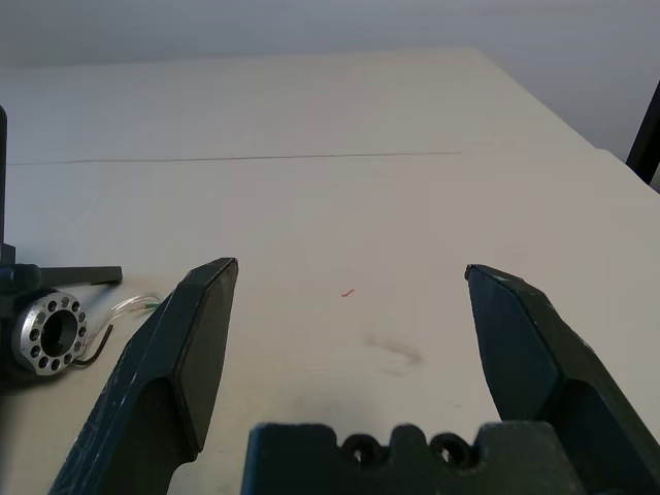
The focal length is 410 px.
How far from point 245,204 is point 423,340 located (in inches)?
7.20

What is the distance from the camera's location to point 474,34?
29.85 inches

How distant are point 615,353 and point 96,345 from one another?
0.867 ft

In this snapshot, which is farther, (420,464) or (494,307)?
(494,307)

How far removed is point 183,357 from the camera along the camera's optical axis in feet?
0.255

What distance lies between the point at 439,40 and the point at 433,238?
0.624 metres

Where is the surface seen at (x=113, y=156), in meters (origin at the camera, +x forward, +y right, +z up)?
(0.405, -0.211, 0.092)

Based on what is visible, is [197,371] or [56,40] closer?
[197,371]

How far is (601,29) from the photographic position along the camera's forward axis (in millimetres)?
787

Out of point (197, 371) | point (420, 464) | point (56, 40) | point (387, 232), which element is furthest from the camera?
point (56, 40)

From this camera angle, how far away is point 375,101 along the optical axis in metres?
0.501

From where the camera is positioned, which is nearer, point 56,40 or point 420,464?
point 420,464

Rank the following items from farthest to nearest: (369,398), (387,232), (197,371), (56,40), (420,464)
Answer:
1. (56,40)
2. (387,232)
3. (369,398)
4. (197,371)
5. (420,464)

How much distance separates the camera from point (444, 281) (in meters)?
0.248

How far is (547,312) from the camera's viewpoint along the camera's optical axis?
0.091m

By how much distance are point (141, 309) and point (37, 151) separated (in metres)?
0.314

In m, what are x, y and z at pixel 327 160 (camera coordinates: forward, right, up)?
(0.384, 0.003, 0.082)

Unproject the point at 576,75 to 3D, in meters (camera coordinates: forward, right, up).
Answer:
(0.822, 0.517, 0.351)

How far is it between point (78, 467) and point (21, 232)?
0.311 meters

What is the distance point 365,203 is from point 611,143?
86.6 cm

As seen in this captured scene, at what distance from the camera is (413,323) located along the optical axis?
0.223 m

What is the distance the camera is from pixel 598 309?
220mm

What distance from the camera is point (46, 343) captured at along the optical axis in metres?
0.192
